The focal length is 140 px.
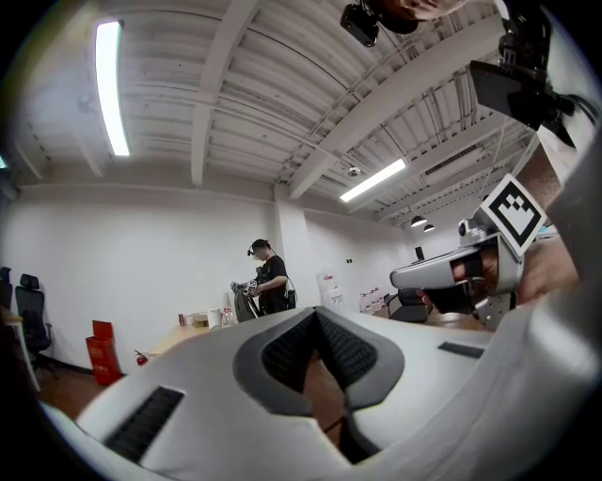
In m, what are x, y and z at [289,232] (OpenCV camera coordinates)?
(-0.274, -0.076, 2.246)

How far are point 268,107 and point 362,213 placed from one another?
12.122ft

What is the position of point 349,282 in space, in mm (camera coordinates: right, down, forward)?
(937, 986, 2933)

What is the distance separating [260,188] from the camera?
2311 millimetres

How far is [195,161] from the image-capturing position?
1.273 m

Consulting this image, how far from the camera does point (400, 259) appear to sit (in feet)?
15.728

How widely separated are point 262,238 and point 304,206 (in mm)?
1073

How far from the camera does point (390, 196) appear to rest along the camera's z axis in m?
3.556

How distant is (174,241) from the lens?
140.4 centimetres

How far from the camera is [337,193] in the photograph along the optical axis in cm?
309.3

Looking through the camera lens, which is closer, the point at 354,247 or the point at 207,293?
the point at 207,293

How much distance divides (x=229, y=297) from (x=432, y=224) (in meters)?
6.337

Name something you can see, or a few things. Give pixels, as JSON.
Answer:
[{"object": "black-clad person", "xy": [274, 287]}]

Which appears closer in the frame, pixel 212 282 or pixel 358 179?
pixel 212 282

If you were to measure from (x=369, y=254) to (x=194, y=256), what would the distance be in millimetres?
3817

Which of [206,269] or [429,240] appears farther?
[429,240]

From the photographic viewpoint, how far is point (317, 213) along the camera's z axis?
2.996 meters

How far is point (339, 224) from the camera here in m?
3.301
